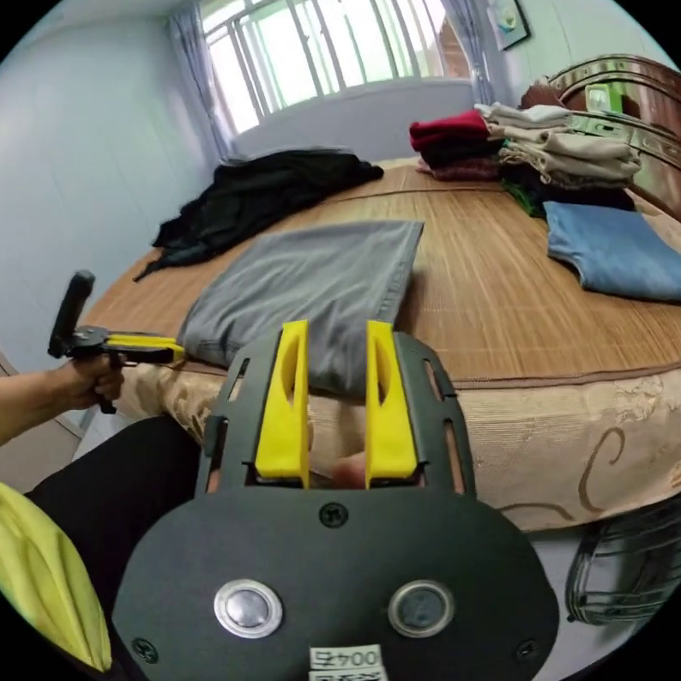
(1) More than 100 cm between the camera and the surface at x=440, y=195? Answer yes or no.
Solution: no
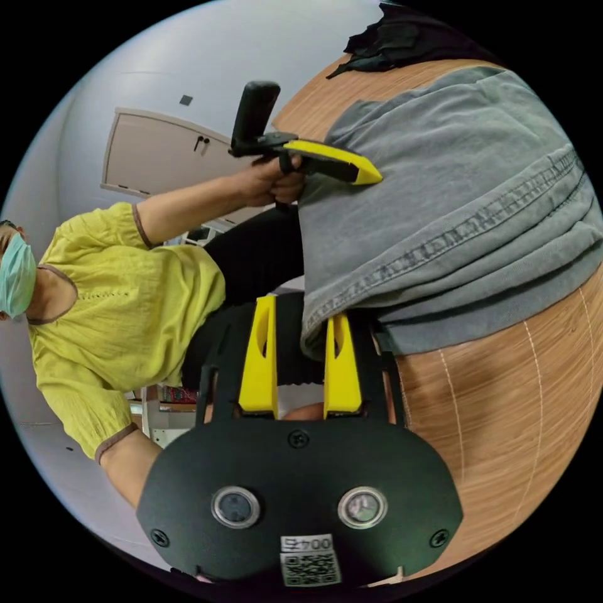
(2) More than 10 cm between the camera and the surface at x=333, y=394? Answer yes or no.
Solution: no
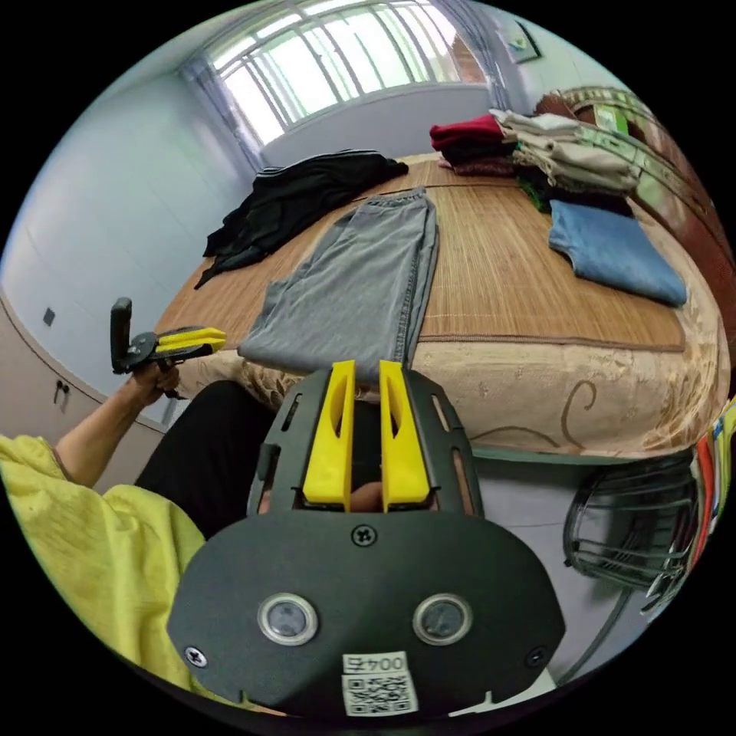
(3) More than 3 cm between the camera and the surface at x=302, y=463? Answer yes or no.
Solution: yes
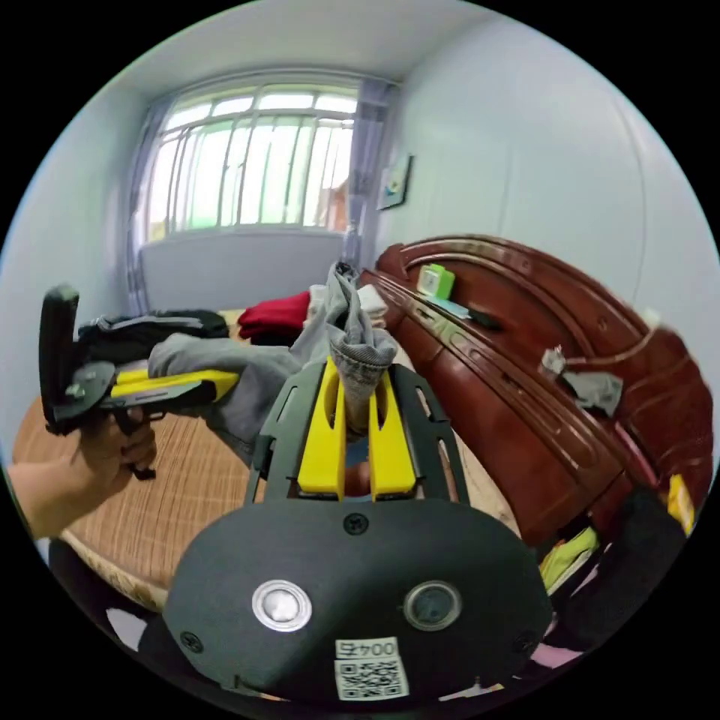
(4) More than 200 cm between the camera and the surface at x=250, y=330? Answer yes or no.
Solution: no
